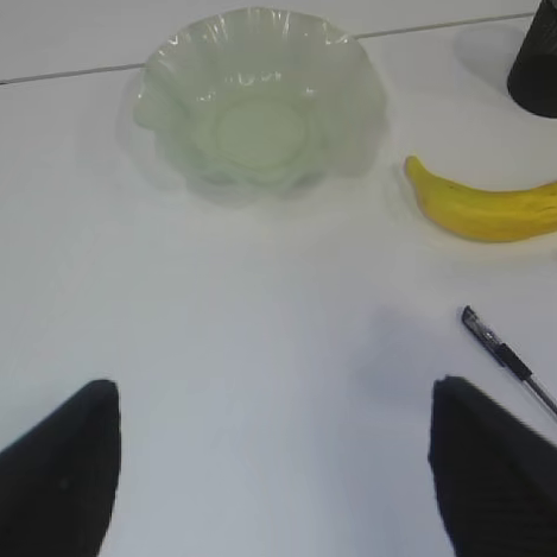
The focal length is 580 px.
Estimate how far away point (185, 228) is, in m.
0.51
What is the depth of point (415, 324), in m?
0.46
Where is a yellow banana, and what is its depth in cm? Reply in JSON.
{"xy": [479, 214], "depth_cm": 47.4}
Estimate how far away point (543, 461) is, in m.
0.09
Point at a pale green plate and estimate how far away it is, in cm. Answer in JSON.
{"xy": [259, 95], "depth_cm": 58.3}
